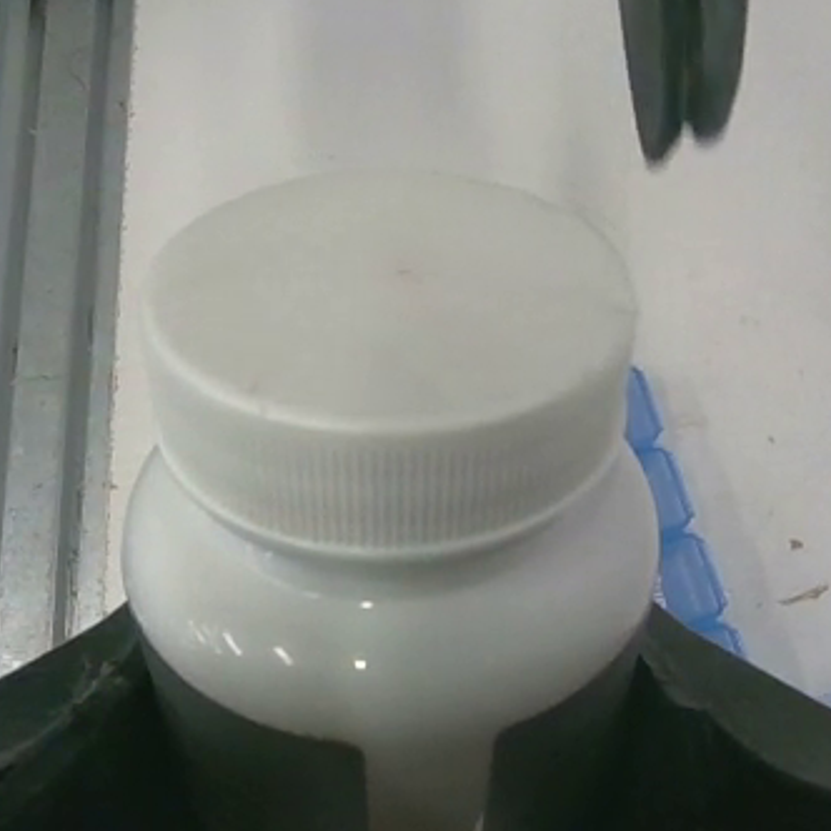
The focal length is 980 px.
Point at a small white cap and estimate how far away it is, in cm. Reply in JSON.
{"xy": [389, 351], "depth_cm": 7.2}
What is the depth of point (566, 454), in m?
0.072
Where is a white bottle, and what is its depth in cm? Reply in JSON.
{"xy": [394, 531], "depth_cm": 7.1}
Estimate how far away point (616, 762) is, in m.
0.100
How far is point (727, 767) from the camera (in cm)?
7.1
